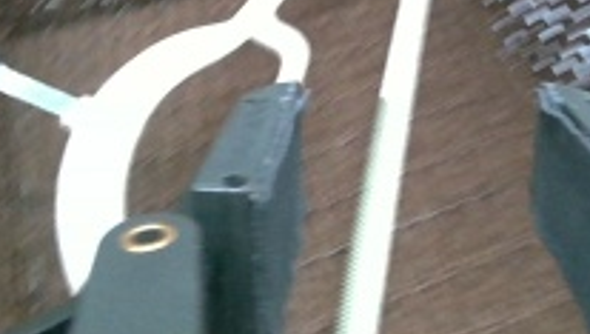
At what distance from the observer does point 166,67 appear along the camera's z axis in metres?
0.245

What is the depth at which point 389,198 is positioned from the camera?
283 millimetres

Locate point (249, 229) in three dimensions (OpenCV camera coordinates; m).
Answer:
(-0.005, 0.007, 0.075)

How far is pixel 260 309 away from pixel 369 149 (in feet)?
0.732

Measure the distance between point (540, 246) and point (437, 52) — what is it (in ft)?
0.382

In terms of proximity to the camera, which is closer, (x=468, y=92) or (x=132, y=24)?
(x=468, y=92)

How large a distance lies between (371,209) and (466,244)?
0.044m

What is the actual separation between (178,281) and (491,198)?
23.5 cm

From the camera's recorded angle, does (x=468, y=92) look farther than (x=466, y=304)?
Yes

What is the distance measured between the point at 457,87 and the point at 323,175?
8.5cm

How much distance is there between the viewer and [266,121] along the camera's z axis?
9.3cm

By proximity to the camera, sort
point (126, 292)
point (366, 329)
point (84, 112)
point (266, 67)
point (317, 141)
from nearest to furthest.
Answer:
point (126, 292)
point (84, 112)
point (366, 329)
point (317, 141)
point (266, 67)

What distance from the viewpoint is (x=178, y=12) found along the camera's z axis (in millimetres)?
353

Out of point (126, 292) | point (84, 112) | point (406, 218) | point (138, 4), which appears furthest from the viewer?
point (138, 4)

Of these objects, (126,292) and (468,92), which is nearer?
(126,292)

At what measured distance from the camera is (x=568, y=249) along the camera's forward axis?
90 mm

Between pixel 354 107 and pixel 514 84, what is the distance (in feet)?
0.276

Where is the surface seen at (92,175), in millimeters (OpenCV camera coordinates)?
(-72, 2, 231)

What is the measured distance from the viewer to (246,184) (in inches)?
3.01

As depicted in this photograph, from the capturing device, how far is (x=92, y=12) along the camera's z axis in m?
0.355

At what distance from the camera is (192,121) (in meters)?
0.316

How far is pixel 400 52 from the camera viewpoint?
326 mm

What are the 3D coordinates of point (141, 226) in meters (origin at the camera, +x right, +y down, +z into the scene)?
(-0.018, 0.007, 0.076)
